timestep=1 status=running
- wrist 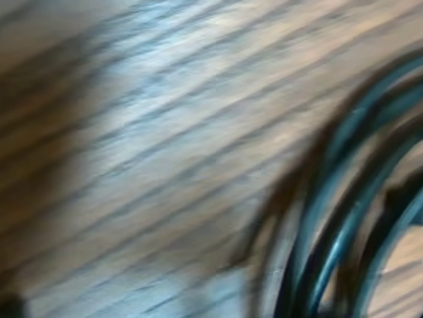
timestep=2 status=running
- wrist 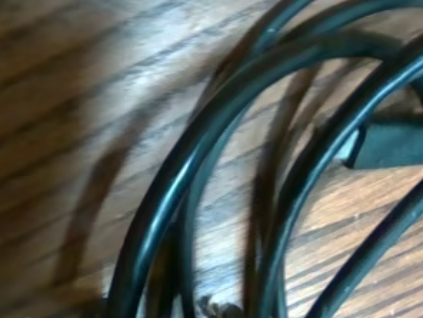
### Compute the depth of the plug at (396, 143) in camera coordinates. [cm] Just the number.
10.3

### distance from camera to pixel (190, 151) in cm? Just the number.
8.4

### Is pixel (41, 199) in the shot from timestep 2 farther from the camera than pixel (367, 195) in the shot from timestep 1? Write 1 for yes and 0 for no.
0

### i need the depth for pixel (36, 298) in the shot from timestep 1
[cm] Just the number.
9.4

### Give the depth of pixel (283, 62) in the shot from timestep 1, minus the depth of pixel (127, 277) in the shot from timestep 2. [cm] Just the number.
2.0

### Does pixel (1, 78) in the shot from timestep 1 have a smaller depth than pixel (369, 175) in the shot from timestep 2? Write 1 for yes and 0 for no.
1

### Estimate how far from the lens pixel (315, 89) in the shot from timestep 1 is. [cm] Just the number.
10.7

